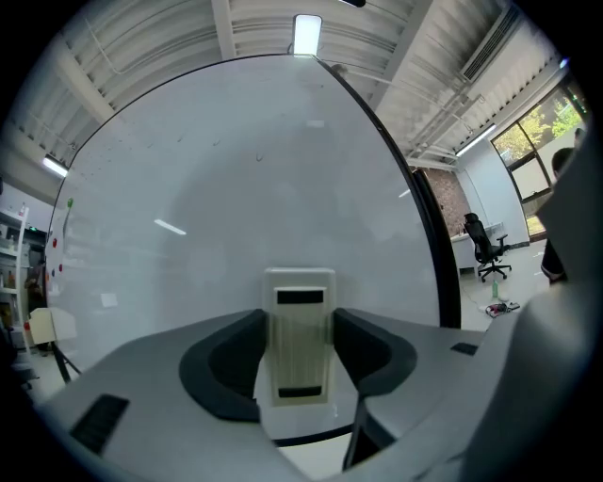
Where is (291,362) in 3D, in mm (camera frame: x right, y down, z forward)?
(-7, 95, 88)

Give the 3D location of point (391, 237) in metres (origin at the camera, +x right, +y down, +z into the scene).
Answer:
(0.099, -0.001, 0.141)

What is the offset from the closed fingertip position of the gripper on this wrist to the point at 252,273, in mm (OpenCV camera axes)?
(-50, -22, 9)

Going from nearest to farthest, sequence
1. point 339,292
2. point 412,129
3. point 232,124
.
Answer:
point 339,292 → point 232,124 → point 412,129

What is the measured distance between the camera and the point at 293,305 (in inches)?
3.65

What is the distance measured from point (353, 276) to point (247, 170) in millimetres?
154

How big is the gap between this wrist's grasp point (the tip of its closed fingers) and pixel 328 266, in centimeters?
3.6

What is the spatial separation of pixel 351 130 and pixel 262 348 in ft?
0.888

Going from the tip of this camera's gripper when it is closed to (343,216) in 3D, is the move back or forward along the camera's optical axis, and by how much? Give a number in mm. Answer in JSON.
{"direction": "forward", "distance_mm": 30}

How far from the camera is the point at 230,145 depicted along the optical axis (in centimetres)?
14.7

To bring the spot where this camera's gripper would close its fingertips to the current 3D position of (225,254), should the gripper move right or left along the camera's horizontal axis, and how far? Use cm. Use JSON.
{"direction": "left", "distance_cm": 7.6}

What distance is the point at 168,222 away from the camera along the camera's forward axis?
0.393 feet

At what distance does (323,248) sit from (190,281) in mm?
129

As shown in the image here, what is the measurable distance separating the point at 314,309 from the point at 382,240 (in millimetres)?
102

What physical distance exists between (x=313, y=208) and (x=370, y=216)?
6.3 cm

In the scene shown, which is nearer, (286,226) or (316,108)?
(286,226)

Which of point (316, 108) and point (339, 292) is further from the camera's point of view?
point (316, 108)

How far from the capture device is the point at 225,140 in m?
0.148

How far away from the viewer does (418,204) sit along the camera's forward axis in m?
0.156

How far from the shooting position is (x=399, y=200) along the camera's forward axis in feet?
0.504

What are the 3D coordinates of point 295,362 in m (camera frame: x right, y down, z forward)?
(-0.004, 0.095, 0.088)

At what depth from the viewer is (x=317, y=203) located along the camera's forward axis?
14.0cm

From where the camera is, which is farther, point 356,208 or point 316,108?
point 316,108

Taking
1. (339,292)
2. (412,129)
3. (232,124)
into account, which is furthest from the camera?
(412,129)

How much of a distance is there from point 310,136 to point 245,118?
101 mm

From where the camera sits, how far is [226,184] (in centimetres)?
13.5

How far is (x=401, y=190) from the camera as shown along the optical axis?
15.8cm
